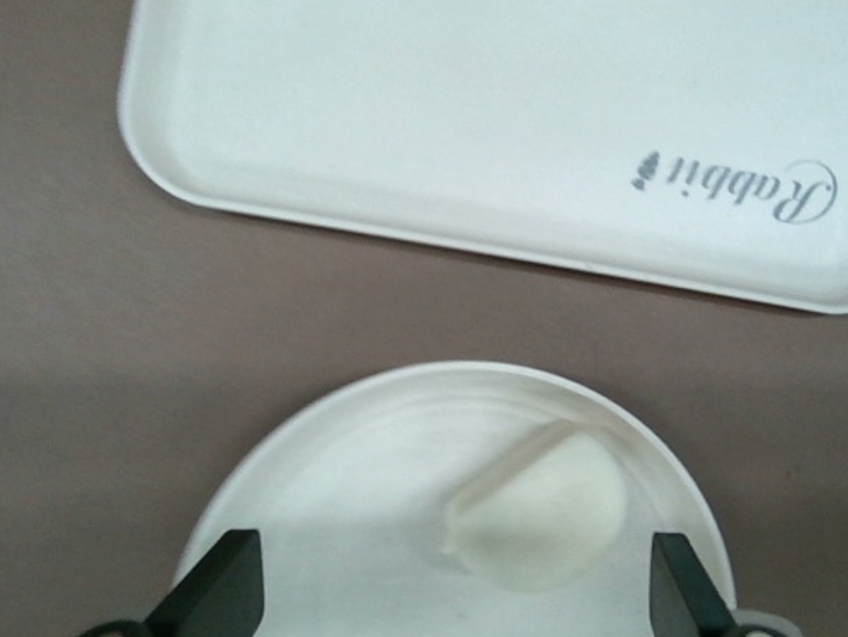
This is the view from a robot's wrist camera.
Q: How wide does the bun measure? No need to be exact. Don't use digits.
A: seven centimetres
Q: Find the depth of the bun. No need to be exact. Don't use digits.
A: twenty-four centimetres
